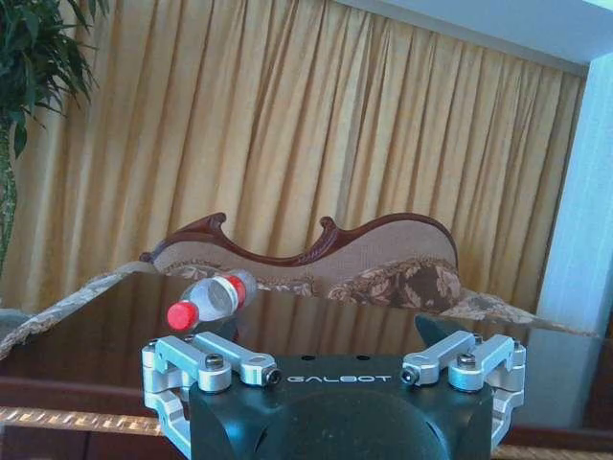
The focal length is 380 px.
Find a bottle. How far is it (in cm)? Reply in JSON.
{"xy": [212, 299], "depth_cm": 52.0}
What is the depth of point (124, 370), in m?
0.365
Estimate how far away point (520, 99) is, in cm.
277.7
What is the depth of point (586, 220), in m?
2.219
